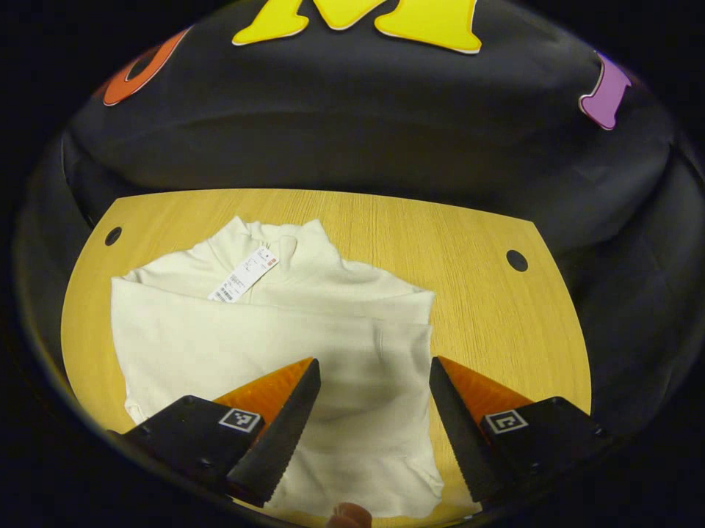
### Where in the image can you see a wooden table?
x=493, y=316

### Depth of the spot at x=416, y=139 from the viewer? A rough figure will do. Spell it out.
Thirty-three centimetres

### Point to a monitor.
No monitor in view

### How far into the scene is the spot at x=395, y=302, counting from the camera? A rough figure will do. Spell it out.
Thirty centimetres

